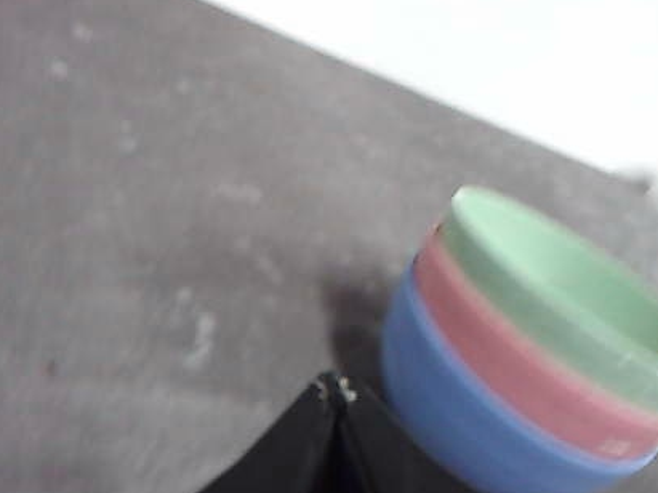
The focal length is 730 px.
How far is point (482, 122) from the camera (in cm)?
97.8
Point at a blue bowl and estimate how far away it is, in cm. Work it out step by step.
Position in the image: (460, 423)
Edge pixels: (382, 332), (589, 492)
Size in pixels = √((589 - 382)² + (492 - 332)²) = 262 px
Physical size ≈ 11.5 cm
Distance = focal length × physical size / size in pixels = 730 × 11.5 / 262 = 32.0 cm
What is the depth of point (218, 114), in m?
0.57
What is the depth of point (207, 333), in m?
0.36
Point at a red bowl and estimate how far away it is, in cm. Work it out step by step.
Position in the image: (541, 388)
Edge pixels: (416, 278), (653, 451)
Size in pixels = √((653 - 416)² + (451 - 278)²) = 293 px
Physical size ≈ 12.2 cm
Distance = focal length × physical size / size in pixels = 730 × 12.2 / 293 = 30.4 cm
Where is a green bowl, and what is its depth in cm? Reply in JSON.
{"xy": [553, 304], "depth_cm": 28.2}
